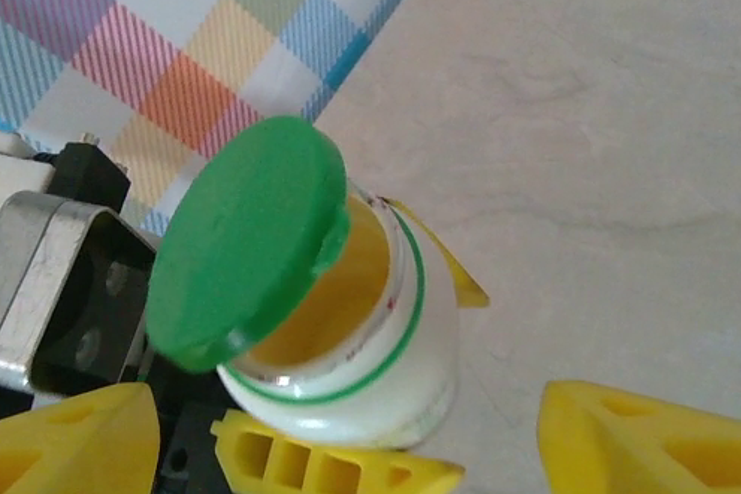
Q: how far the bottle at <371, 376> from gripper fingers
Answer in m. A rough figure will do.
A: My estimate: 0.01 meters.
